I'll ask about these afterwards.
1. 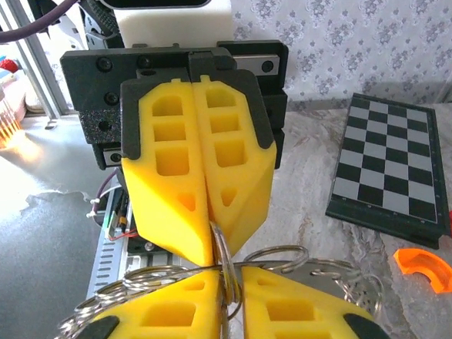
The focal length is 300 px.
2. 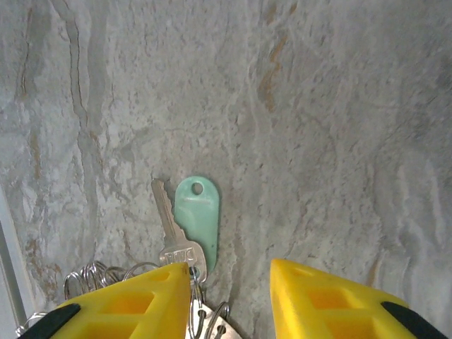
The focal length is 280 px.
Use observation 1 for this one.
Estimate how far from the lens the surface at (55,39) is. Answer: approximately 41.2 cm
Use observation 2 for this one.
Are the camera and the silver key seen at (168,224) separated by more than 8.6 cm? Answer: yep
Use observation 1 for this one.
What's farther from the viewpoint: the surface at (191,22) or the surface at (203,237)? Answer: the surface at (191,22)
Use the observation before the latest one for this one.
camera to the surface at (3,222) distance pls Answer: approximately 50.5 cm
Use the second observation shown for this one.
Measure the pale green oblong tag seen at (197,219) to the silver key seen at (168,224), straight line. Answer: approximately 1.6 cm
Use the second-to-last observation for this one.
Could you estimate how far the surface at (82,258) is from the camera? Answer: approximately 46.3 cm
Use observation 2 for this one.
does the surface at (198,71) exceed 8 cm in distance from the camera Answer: yep
